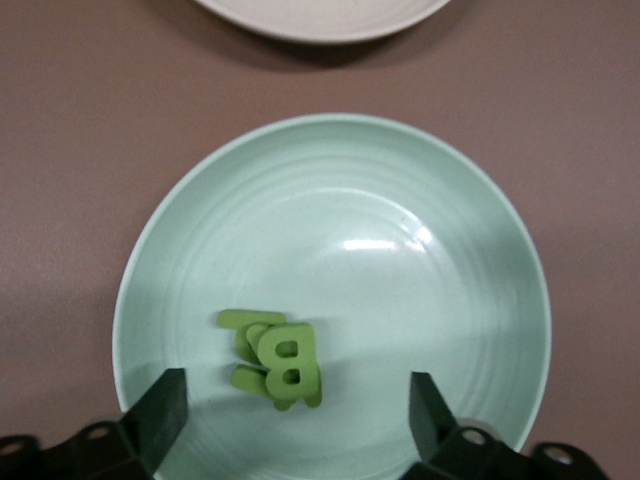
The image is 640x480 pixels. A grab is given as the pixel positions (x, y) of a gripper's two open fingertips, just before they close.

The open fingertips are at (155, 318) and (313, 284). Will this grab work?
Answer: No

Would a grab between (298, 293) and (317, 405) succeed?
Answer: Yes

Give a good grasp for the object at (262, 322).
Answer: [[209, 350], [336, 344]]

